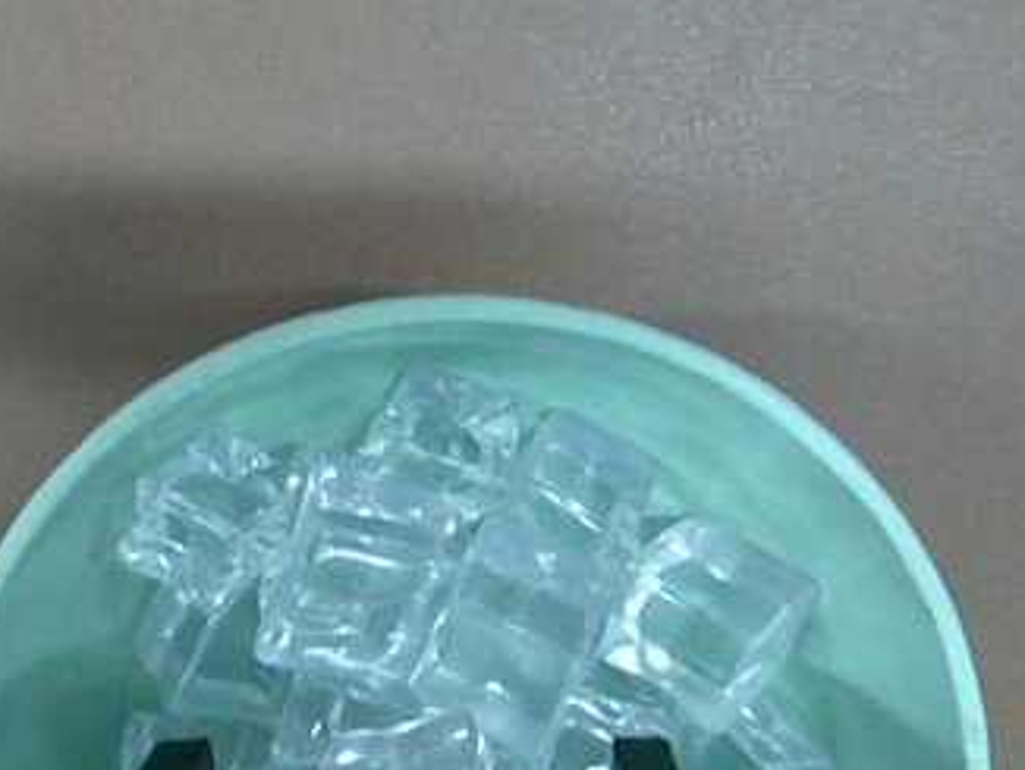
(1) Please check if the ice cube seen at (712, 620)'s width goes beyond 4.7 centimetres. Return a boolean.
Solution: false
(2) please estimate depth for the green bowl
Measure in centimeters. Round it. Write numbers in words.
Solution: sixteen centimetres
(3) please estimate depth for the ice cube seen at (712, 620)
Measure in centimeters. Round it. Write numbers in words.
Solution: eighteen centimetres
